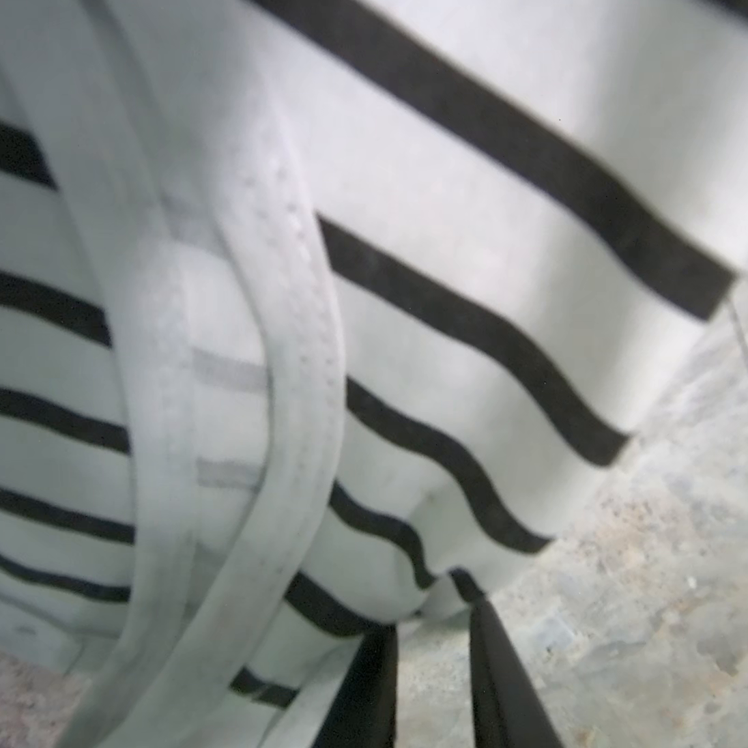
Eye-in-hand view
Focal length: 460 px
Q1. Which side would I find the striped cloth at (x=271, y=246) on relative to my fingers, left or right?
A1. Left

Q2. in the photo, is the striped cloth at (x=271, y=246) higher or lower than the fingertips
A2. Higher

